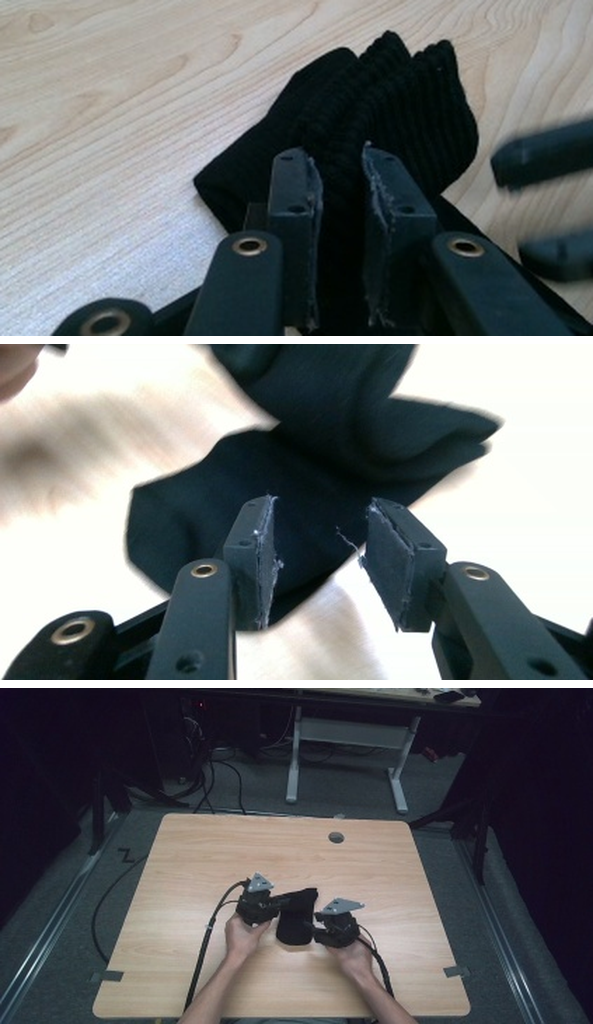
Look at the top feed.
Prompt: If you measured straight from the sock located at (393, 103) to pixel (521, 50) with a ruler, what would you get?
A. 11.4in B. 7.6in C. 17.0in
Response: B

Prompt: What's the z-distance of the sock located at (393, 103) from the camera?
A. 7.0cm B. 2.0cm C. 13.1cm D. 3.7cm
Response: C

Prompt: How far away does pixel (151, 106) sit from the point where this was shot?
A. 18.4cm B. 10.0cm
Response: A

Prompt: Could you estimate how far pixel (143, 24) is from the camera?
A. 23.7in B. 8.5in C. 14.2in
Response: B

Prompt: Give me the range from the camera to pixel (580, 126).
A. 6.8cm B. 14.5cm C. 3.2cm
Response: B

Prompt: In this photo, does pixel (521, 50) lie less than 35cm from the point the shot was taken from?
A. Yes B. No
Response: A

